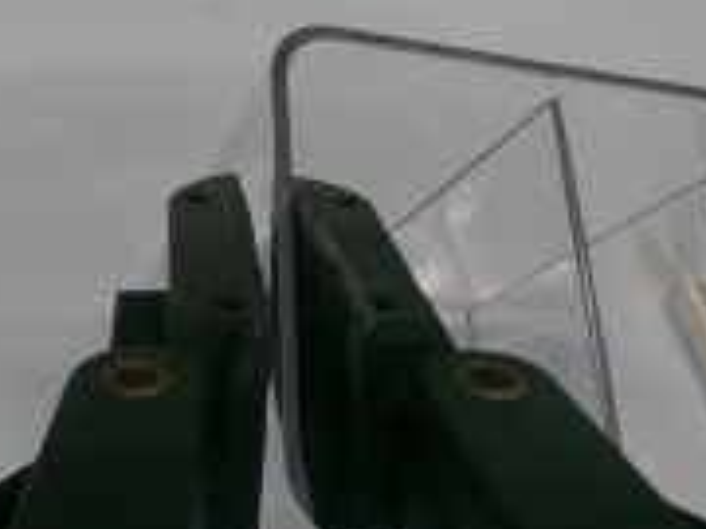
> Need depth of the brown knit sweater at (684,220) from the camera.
I don't see any brown knit sweater in this image.
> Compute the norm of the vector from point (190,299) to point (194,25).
15.0 centimetres
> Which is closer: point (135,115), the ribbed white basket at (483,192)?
There isn't a ribbed white basket in this view.
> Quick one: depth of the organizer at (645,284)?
26.9 centimetres
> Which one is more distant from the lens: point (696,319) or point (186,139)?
point (696,319)
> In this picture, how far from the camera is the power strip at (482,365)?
There isn't a power strip in this view.
